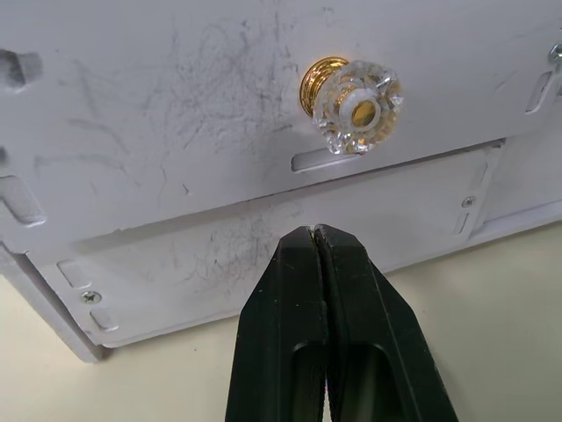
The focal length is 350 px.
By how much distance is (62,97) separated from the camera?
64mm

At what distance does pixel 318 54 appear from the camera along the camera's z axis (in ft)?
0.242

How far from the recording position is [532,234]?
164mm

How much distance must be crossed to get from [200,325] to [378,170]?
9.0 centimetres

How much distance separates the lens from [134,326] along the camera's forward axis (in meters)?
0.115

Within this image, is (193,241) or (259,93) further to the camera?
(193,241)

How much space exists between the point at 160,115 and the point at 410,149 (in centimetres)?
6.4

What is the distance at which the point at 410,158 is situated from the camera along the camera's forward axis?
0.312 ft

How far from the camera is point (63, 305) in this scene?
0.349ft

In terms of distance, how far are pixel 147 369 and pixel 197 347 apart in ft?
0.062

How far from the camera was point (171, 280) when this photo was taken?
0.353 ft

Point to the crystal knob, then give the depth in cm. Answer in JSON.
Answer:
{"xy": [356, 96], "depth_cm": 6.9}

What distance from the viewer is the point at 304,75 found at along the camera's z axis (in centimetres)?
7.5

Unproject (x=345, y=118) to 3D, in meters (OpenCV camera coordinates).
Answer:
(0.013, -0.019, 0.070)

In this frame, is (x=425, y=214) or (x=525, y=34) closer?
(x=525, y=34)

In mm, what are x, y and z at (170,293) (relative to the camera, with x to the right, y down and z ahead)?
(-35, 27, 111)

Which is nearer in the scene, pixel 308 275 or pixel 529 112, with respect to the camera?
pixel 308 275
